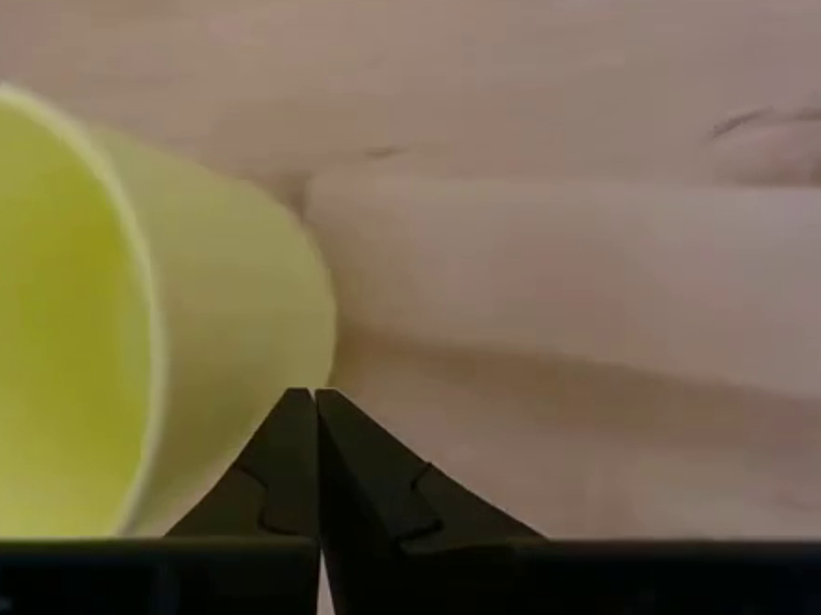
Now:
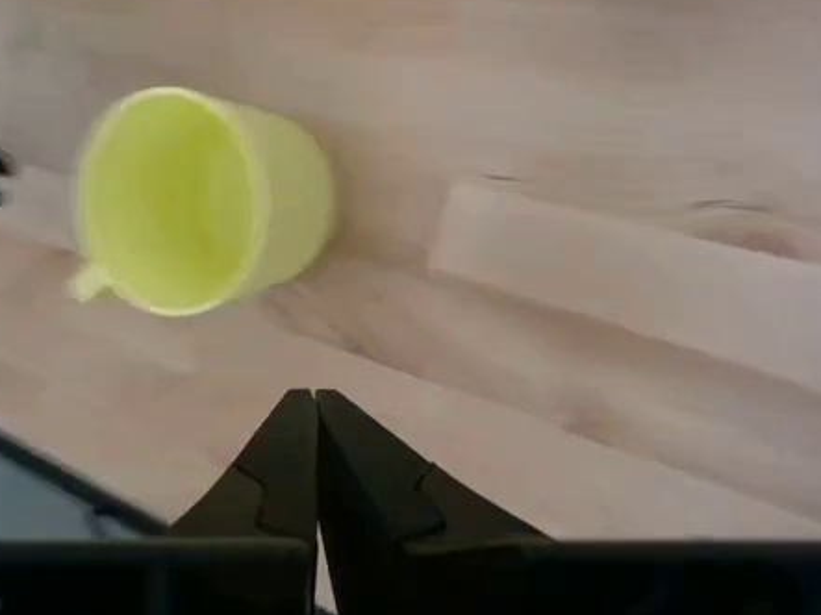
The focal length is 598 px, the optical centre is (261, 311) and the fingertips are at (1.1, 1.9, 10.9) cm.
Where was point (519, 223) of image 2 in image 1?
[430, 219]
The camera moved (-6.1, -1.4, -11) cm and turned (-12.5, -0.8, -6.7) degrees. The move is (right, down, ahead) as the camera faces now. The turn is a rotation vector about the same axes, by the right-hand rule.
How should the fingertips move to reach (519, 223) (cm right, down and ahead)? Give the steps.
In image 1: (430, 219)
Lens distortion: small
Without the rotation = (430, 219) rotated by (12.5, 0.8, 6.7) degrees = (467, 101)
Parallax in y = 101 - 223 = -122 px
Pixels from centre = 101 - 311 = -210 px
Depth = (focal length · move down - pixels from centre · move ahead) / parallax = (598 · (-1.4) - (-210) · (-11)) / (-122) = (-837.2 - 2310) / (-122) = -3147.2 / (-122) = 25.8 cm
Right of the camera = (x - centre x) · depth / focal length = (519 - 261) · 25.8 / 598 = 11.1 cm
Down from the camera = (y - centre y) · depth / focal length = (223 - 311) · 25.8 / 598 = -3.8 cm
Offset = (right, down, depth) - fingertips = (11.1, -3.8, 25.8) - (1.1, 1.9, 10.9) = (10.0, -5.7, 14.9) cm
If I closed now, would that point be between the fingertips? no
